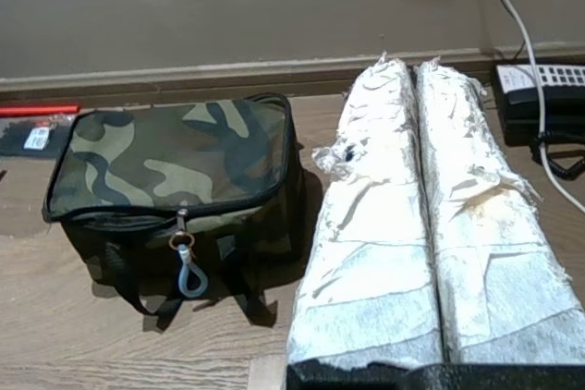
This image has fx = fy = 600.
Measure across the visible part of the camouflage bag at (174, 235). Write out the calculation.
Real size ≈ 29.2 cm
Opposite edges: (174, 105), (174, 313)
Size in the image = 313 − 105 = 208 px
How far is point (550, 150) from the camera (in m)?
0.976
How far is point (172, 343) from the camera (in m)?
0.796
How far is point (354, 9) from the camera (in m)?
1.007
